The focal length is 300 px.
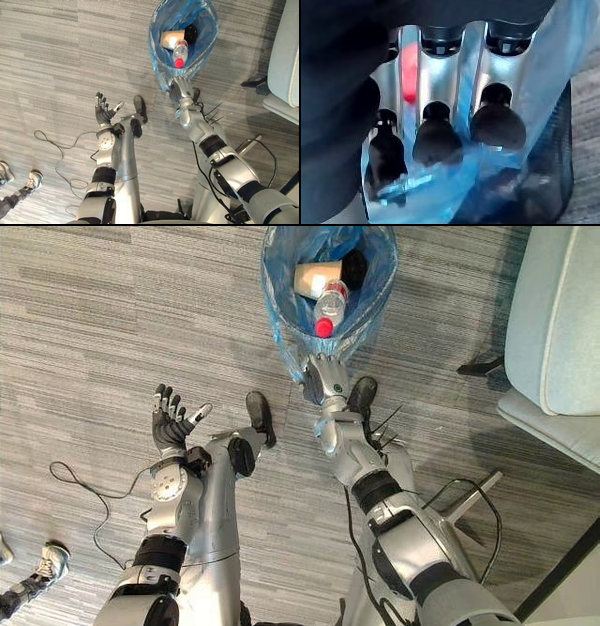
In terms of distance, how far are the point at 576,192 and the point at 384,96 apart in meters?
0.290

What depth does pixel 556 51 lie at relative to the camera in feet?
0.534

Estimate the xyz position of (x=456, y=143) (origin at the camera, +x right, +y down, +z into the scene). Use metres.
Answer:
(0.003, 0.012, 0.118)

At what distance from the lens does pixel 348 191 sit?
3.17 inches

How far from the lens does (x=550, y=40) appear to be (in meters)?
0.159

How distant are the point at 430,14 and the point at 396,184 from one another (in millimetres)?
72

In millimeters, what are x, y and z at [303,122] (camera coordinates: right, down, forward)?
(-29, 2, 57)

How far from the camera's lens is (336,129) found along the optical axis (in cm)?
6.4

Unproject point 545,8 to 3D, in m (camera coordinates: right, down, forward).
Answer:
(0.020, -0.022, 0.077)

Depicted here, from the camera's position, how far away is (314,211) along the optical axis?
76 mm

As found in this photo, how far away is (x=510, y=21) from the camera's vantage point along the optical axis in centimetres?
8.2

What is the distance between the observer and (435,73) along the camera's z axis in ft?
0.399

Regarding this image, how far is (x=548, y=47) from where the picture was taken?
160 mm

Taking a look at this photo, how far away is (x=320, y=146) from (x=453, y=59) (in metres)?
0.069

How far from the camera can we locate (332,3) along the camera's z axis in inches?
2.03

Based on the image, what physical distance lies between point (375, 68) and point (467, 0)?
2.5cm

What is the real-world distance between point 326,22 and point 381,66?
0.216 feet
